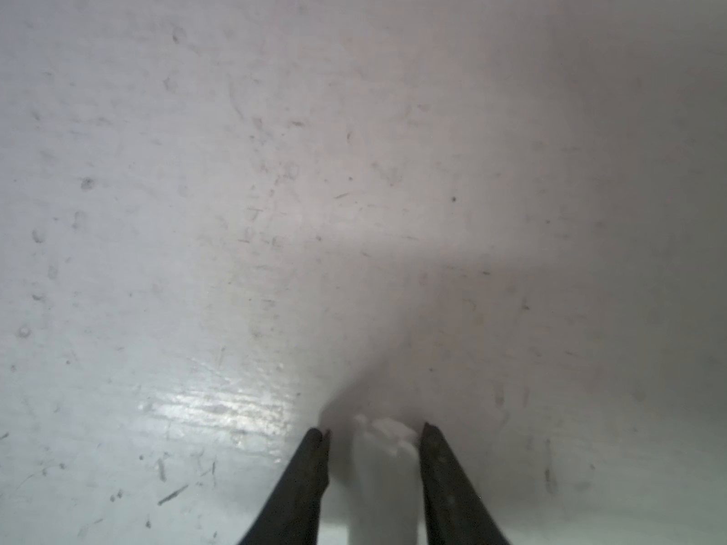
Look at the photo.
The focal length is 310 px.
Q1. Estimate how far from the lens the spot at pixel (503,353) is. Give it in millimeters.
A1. Approximately 94 millimeters.

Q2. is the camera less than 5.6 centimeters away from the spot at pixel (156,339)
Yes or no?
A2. No.

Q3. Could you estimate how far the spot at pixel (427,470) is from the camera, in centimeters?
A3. Approximately 8.1 centimeters.

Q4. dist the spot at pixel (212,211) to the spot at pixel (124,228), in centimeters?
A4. Approximately 2.7 centimeters.

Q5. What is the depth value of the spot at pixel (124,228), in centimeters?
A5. Approximately 9.4 centimeters.

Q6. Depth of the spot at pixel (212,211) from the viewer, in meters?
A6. Approximately 0.093 meters.

